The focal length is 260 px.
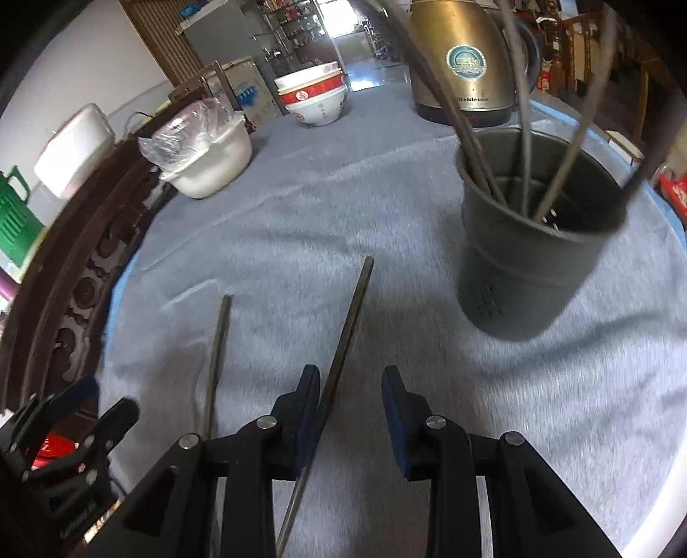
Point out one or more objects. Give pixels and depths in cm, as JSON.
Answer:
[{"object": "dark grey perforated utensil holder", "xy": [533, 258], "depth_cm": 7.6}]

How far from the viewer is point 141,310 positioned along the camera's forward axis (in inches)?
11.43

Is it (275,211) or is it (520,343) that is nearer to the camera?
(520,343)

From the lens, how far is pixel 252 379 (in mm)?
183

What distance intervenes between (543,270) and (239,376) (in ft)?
0.667

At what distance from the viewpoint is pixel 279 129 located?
1.496ft

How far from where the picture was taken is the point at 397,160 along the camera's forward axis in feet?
0.875

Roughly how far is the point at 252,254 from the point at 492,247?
22.7 centimetres

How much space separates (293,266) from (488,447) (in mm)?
202

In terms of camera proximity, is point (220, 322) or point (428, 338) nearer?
point (428, 338)

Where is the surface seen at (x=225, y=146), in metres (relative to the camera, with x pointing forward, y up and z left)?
(0.327, 0.244, 0.190)

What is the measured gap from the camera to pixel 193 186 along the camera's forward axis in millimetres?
353

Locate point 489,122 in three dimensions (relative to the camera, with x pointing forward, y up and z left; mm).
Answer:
(257, 245, -193)

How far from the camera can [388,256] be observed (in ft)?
0.661

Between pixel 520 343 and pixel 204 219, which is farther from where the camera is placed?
pixel 204 219

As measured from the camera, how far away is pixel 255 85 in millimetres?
1532

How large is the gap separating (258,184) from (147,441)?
35.4 centimetres

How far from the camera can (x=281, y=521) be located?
12.4 centimetres
